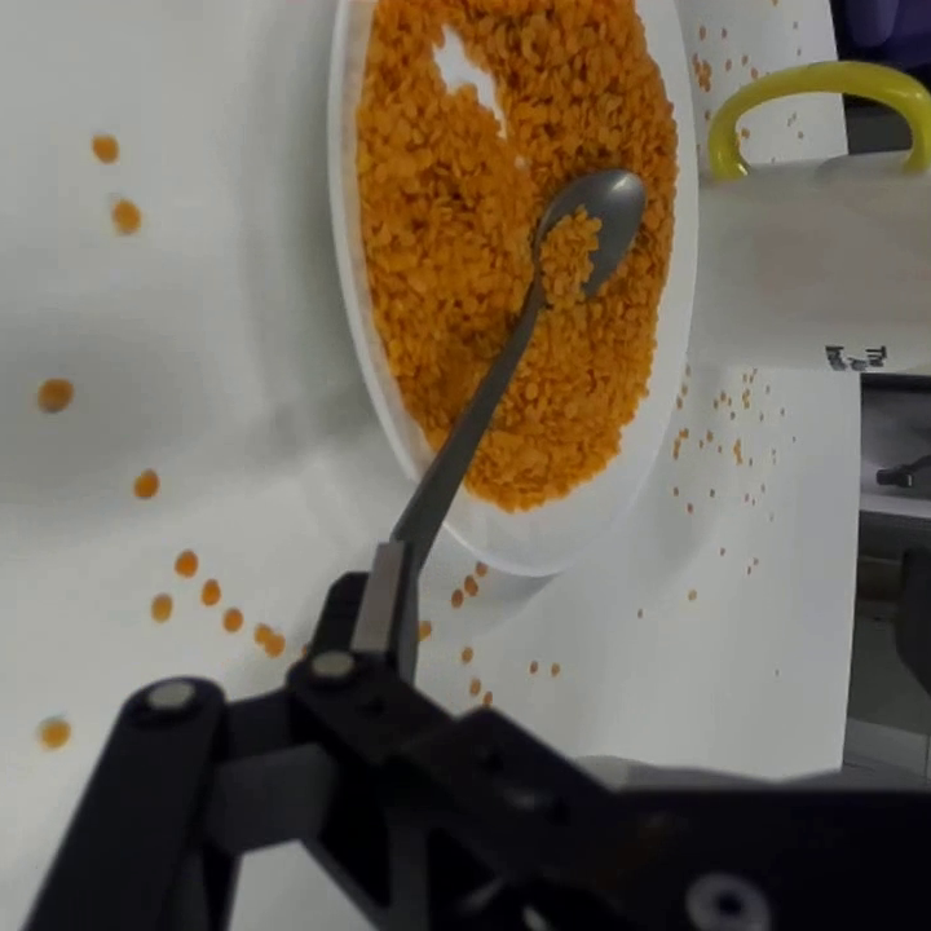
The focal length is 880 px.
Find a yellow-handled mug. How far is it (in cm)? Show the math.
Location: (839, 237)
Opposite edges: (829, 368), (849, 62)
Size in pixels = sqrt((849 - 829)**2 + (368 - 62)**2) = 307 px
Physical size ~ 10.3 cm
Distance from the camera = focal length * physical size / size in pixels = 880 * 10.3 / 307 = 29.5 cm
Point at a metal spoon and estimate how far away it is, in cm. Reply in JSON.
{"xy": [604, 192], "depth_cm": 23.9}
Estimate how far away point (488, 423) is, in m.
0.197
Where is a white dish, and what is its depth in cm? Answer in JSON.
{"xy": [529, 541], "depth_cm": 22.8}
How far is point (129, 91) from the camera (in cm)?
13.5
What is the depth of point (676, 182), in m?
0.287
